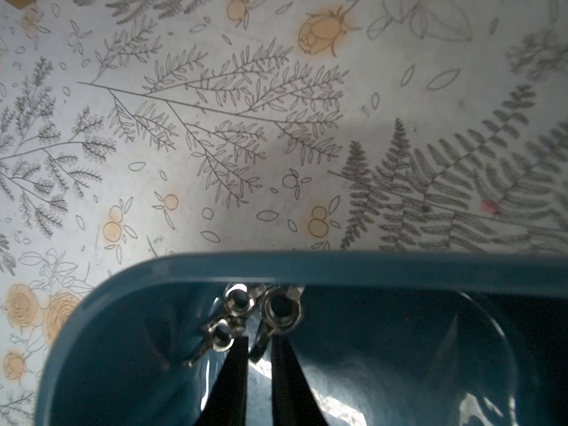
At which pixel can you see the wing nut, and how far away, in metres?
[277,310], 0.108 metres

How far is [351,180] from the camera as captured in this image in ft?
0.365

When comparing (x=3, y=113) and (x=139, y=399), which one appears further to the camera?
(x=3, y=113)

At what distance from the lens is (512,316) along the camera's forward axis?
9.9 centimetres

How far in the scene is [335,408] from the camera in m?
0.109

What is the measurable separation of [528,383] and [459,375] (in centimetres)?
2.1

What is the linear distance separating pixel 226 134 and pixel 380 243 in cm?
8.7

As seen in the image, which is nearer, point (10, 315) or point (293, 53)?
point (293, 53)

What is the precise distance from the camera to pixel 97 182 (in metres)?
0.132

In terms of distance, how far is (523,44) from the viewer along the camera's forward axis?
4.04 inches

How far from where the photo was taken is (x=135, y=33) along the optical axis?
127 mm

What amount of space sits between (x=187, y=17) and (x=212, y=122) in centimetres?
5.6

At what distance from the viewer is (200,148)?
122 millimetres

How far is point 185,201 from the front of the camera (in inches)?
4.85

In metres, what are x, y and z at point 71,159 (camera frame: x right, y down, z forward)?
(-0.131, -0.031, 0.134)

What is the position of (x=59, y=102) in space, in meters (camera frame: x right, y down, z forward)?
(-0.141, -0.065, 0.136)

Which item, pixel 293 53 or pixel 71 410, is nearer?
pixel 71 410

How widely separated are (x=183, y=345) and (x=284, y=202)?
7.9cm
